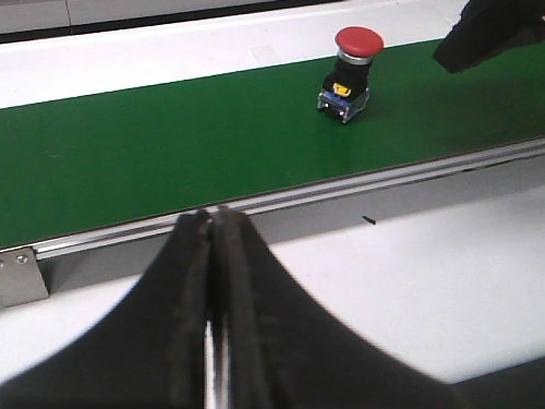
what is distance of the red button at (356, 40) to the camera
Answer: roughly 422 millimetres
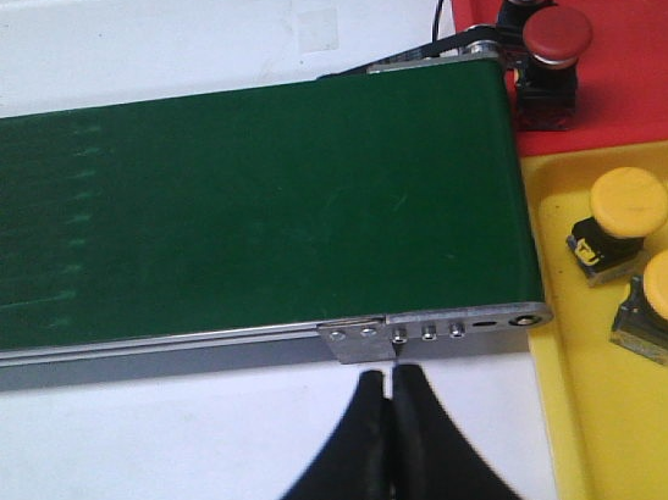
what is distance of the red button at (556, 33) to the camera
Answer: roughly 339 millimetres
